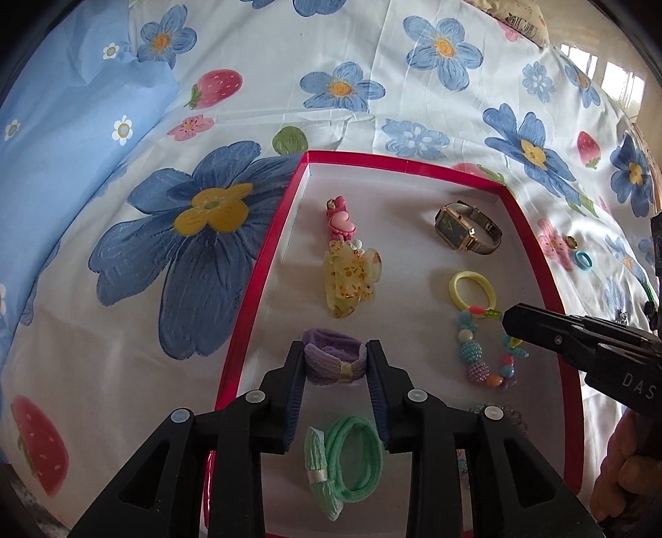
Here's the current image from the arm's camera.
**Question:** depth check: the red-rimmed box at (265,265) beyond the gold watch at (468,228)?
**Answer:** No.

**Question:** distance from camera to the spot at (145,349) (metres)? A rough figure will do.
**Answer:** 0.15

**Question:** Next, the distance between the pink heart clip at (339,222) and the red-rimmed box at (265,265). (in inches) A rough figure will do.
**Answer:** 3

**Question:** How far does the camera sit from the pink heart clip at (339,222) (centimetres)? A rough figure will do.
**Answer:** 19

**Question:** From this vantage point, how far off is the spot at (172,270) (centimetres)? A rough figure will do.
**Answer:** 18

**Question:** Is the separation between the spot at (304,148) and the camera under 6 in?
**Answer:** No.

